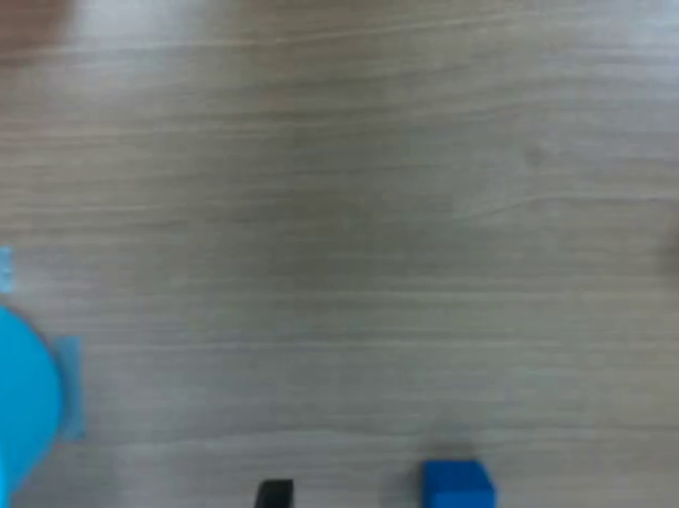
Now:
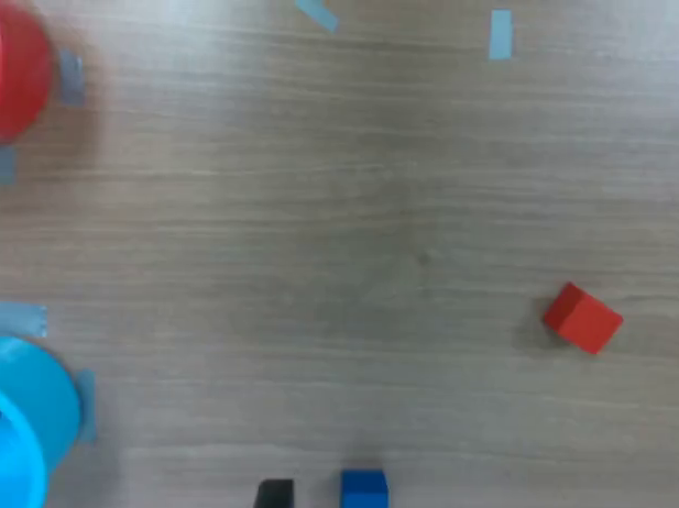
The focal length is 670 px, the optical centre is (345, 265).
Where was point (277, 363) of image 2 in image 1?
[334, 315]
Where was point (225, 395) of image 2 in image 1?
[263, 363]
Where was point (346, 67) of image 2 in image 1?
out of view
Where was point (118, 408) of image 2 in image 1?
[115, 389]
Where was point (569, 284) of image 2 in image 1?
out of view
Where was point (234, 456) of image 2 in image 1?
[280, 449]
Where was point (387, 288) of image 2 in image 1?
[485, 201]
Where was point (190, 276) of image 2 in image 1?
[209, 195]
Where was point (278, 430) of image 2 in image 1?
[339, 409]
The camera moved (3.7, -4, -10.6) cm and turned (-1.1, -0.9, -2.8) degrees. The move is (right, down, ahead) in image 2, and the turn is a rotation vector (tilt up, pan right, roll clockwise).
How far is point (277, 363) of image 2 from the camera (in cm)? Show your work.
Match in image 1: (334, 315)
Lens distortion: small
Without the rotation = (334, 315) rotated by (1.1, 0.9, 2.8) degrees = (342, 302)
Shift in x = 342 - 277 = 65 px
Pixels from centre = 342 - 345 = -3 px
Depth = (focal length × move right - pixels from centre × move ahead) / shift = (670 × 3.7 - (-3) × (-10.6)) / 65 = (2479 - 31.8) / 65 = 2447.2 / 65 = 37.6 cm
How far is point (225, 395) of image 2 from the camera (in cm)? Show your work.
Match in image 1: (263, 363)
Lens distortion: small
Without the rotation = (263, 363) rotated by (1.1, 0.9, 2.8) degrees = (270, 346)
Shift in y = 346 - 395 = -49 px
Pixels from centre = 346 - 265 = 81 px
Depth = (focal length × move down - pixels from centre × move ahead) / shift = (670 × (-4) - 81 × (-10.6)) / (-49) = (-2680 - (-858.6)) / (-49) = -1821.4 / (-49) = 37.2 cm
